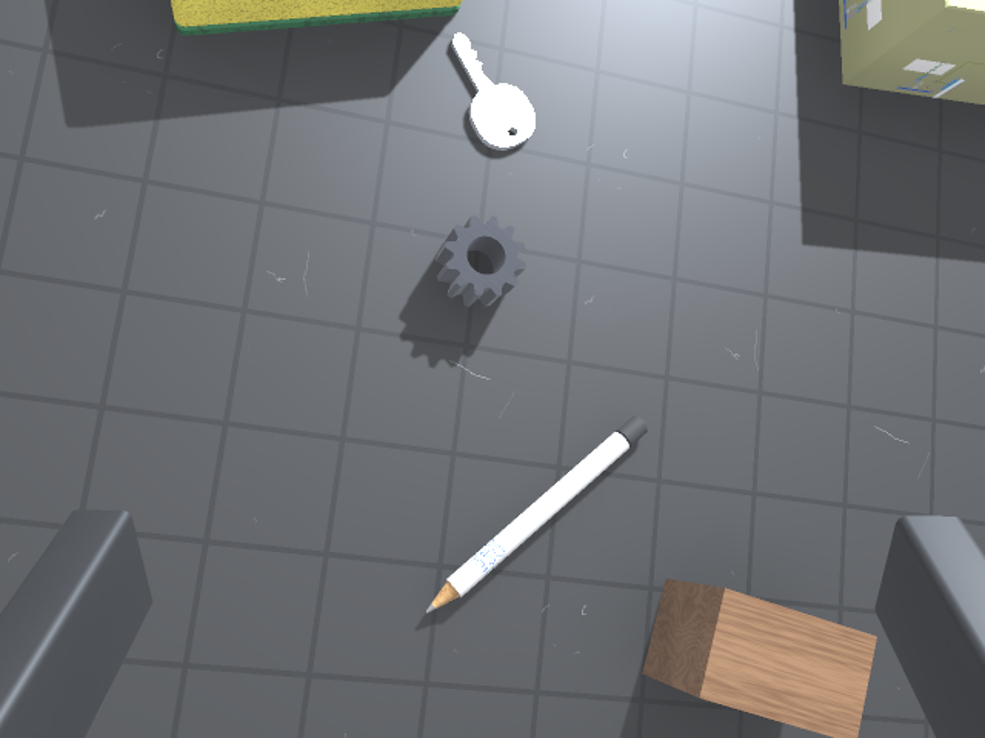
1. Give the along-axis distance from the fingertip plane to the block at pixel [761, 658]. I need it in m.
0.139 m
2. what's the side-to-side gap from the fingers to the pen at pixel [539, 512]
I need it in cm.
Right: 1.1 cm
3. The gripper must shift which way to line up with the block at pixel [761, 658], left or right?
Right
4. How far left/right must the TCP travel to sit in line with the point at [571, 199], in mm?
Right: 23 mm
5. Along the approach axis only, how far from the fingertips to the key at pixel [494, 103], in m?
0.286 m
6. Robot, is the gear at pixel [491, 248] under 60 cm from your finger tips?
Yes
